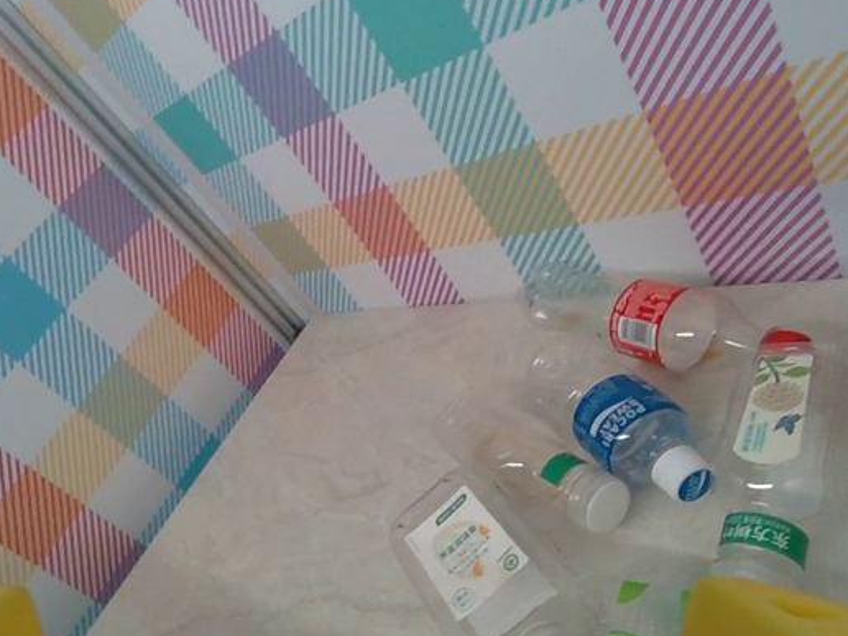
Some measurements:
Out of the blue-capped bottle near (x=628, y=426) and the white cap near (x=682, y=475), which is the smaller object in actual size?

the white cap

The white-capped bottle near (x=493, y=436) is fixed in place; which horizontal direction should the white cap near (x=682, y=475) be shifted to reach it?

left

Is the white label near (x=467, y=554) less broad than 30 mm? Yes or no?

no

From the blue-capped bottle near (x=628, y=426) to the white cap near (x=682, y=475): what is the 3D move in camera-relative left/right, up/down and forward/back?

right by 22 mm, then down by 28 mm, then back by 25 mm

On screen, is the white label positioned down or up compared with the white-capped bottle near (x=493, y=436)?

down

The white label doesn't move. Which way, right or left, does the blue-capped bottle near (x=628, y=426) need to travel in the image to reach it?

left

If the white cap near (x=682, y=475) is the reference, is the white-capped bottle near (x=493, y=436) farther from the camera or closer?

farther

